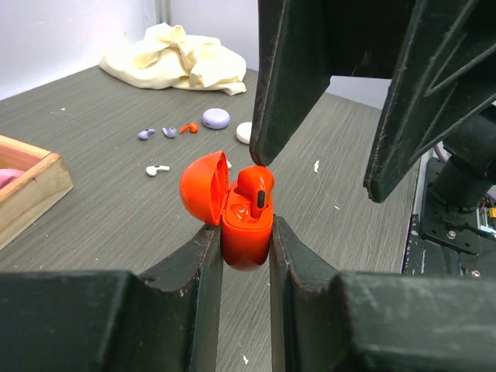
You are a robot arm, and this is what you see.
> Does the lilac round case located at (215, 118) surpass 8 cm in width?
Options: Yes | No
No
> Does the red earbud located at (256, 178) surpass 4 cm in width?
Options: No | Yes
No
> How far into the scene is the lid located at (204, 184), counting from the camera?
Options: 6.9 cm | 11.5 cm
11.5 cm
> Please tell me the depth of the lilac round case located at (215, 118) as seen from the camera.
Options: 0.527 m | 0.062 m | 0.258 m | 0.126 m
0.527 m
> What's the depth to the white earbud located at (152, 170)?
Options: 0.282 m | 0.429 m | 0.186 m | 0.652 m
0.429 m
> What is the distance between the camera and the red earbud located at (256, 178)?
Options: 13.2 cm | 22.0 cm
13.2 cm
